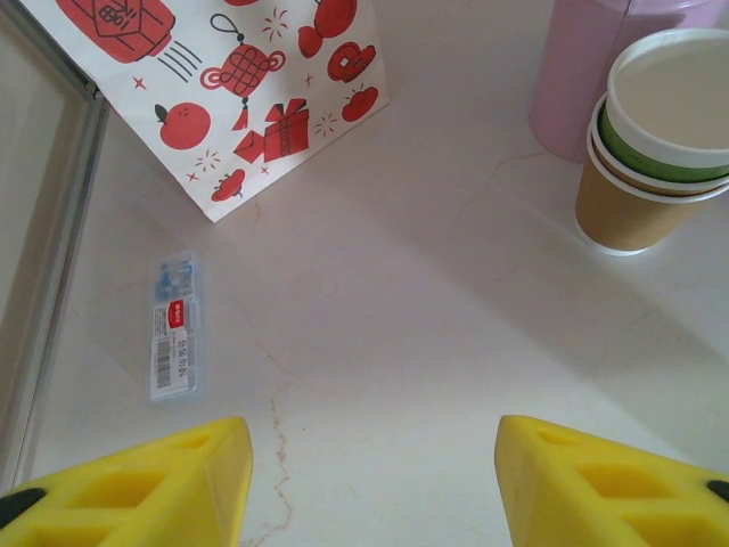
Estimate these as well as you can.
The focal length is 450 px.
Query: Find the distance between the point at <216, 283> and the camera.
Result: about 38.5 centimetres
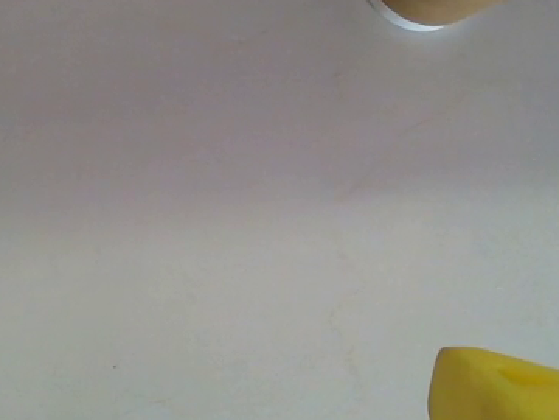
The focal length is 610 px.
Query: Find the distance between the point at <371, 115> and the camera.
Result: about 31.0 centimetres
